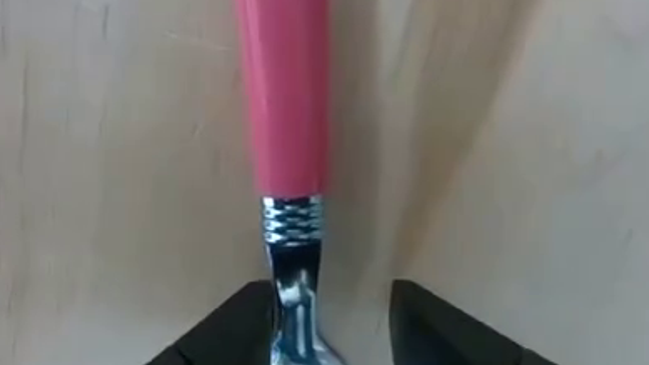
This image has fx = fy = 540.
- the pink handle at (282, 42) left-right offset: 1.1 cm left
